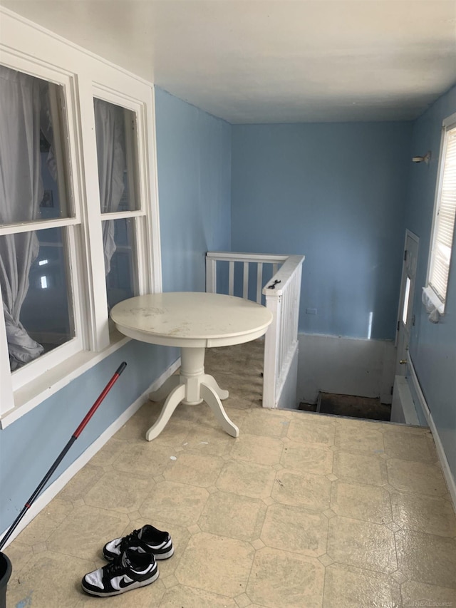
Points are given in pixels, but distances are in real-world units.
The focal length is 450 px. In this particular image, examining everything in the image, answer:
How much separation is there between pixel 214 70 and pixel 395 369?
362 centimetres

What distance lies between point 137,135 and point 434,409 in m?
2.51

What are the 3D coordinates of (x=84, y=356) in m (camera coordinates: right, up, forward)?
(-0.77, -0.28, 2.42)

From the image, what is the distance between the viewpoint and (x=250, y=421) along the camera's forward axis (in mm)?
2881

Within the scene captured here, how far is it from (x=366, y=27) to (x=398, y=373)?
11.6ft

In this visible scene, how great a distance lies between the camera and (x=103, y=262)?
8.23 ft

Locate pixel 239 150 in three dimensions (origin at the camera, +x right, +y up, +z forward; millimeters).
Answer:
(129, 1690, 4945)

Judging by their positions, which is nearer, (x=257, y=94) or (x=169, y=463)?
(x=169, y=463)

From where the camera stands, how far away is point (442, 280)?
9.66 ft

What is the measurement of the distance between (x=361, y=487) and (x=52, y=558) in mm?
1459

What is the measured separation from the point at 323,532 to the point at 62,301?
1.69m

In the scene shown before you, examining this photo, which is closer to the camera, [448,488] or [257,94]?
[448,488]

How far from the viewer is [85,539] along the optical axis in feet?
6.34

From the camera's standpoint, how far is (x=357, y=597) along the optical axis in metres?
1.67

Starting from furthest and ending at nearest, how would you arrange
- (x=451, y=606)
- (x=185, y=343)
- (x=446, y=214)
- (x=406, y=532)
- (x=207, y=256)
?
(x=207, y=256) → (x=446, y=214) → (x=185, y=343) → (x=406, y=532) → (x=451, y=606)

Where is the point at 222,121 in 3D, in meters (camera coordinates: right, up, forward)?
(-0.05, 1.84, 4.55)

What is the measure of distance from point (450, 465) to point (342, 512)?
0.64 m

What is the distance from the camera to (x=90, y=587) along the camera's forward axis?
1.67 metres

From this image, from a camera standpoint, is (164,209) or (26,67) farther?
(164,209)

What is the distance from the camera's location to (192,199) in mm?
3812

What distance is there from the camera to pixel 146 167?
2938 mm

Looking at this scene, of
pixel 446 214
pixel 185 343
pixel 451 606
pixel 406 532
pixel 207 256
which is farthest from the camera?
pixel 207 256

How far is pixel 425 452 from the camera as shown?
2.56 meters
